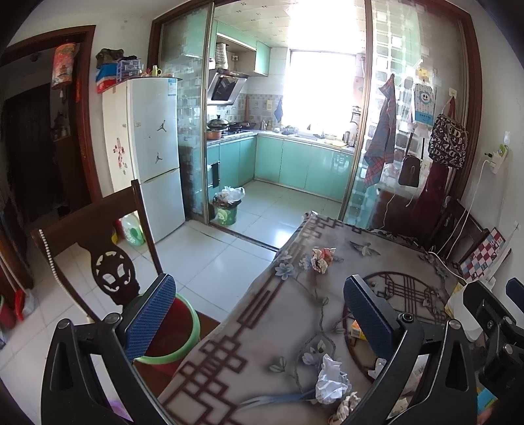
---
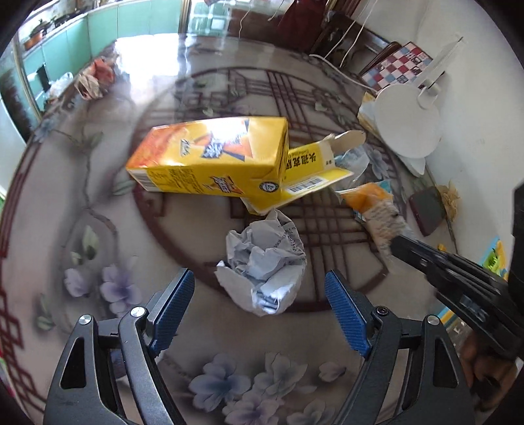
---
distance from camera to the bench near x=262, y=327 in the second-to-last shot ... 40 centimeters
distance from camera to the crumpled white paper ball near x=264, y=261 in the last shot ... 13 centimeters
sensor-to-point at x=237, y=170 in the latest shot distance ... 13 centimeters
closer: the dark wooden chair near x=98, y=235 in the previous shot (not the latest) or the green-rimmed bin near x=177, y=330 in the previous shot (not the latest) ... the dark wooden chair
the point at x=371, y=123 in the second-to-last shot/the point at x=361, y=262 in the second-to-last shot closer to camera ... the point at x=361, y=262 in the second-to-last shot
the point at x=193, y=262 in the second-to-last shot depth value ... 156 centimeters
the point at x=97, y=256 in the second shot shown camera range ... 14 centimeters
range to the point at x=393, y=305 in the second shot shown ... 20 centimeters
